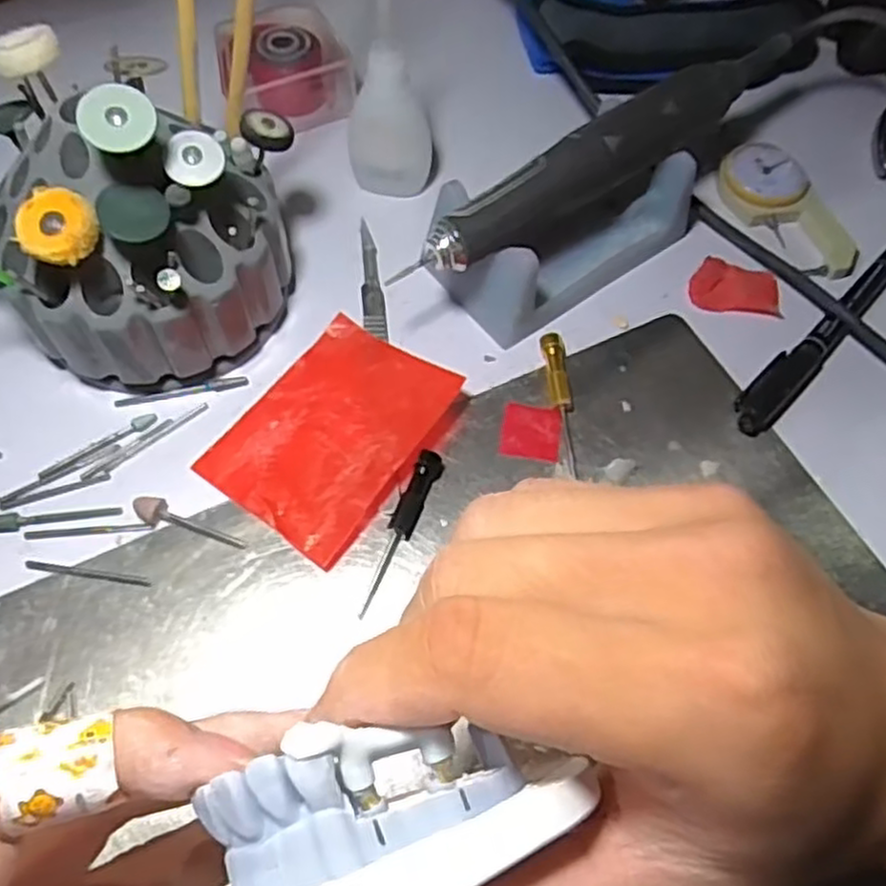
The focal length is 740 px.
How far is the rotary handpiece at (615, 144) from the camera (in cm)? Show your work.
Opposite edges: (389, 285), (792, 41)
True size ≈ 18.7 cm
Size in pixels = √((792 − 389)² + (285 − 41)²) = 471 px
Distance from the camera = focal length × true size ÷ size in pixels = 740 × 18.7 ÷ 471 = 29.4 cm
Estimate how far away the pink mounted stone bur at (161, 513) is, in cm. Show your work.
Opposite edges: (136, 515), (244, 543)
True size ≈ 3.9 cm
Size in pixels = √((244 − 136)² + (543 − 515)²) = 112 px
Distance from the camera = focal length × true size ÷ size in pixels = 740 × 3.9 ÷ 112 = 25.8 cm
